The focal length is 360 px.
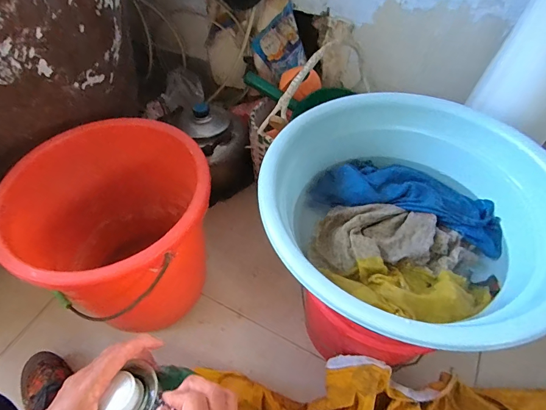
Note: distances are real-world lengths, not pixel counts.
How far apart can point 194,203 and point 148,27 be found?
745 mm

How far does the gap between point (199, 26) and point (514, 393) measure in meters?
1.059

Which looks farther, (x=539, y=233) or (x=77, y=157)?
(x=77, y=157)

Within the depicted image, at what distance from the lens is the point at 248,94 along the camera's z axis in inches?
41.07

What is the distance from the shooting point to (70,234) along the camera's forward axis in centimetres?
69.4

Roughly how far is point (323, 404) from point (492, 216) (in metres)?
0.376

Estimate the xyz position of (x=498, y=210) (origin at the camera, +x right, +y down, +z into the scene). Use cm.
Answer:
(32.0, 0.8, 54.6)

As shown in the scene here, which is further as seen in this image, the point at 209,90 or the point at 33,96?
the point at 209,90

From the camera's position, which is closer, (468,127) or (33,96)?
(468,127)

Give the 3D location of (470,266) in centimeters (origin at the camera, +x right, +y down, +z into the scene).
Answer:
(25.8, 8.2, 49.8)

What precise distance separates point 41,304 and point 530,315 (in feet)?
2.675

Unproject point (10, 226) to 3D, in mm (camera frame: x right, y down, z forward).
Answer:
(-445, 36, 572)

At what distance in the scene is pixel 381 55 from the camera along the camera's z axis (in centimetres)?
82.5

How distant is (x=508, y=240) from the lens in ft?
1.713

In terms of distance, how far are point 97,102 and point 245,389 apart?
0.643 meters

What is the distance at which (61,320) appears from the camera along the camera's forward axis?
700 millimetres

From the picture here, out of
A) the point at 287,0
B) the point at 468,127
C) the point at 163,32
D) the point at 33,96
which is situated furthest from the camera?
the point at 163,32

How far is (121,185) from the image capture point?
719mm

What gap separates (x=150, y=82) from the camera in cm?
109.7

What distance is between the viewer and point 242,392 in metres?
0.598

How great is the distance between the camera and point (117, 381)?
0.309 meters

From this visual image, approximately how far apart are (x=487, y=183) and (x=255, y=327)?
47.8 centimetres

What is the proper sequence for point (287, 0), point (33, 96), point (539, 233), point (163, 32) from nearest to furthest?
point (539, 233) < point (33, 96) < point (287, 0) < point (163, 32)
